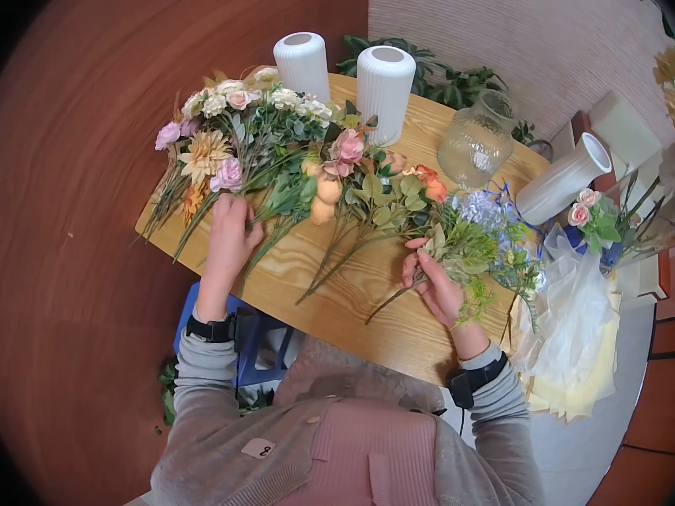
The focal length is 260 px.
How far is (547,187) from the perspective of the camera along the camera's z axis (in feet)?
1.119

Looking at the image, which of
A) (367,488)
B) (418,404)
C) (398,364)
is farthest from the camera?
(418,404)

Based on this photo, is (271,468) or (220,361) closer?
(271,468)

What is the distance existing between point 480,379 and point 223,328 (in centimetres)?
39.6

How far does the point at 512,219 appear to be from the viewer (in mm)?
285

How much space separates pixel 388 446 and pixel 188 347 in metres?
0.300

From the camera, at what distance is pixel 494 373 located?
0.304 m

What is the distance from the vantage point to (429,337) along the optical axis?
1.283ft

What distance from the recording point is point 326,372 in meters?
0.516

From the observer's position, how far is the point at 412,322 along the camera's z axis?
0.402 m

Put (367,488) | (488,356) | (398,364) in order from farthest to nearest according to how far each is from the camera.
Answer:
(398,364), (488,356), (367,488)

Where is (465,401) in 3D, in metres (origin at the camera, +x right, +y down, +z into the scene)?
(0.193, 0.230, 0.313)

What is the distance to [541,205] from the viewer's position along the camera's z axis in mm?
373

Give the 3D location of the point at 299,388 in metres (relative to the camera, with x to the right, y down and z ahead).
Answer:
(-0.082, 0.283, 0.484)

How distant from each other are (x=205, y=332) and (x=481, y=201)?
434 mm

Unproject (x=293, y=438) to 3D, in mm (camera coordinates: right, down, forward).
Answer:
(-47, 183, 205)

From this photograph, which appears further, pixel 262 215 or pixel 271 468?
pixel 262 215

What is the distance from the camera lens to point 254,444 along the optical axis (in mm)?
198

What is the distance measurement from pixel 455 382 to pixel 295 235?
1.175ft

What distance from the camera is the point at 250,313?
398 mm

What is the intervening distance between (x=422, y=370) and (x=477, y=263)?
0.200 metres

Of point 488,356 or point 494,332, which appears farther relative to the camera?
point 494,332

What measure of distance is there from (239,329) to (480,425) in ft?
1.381
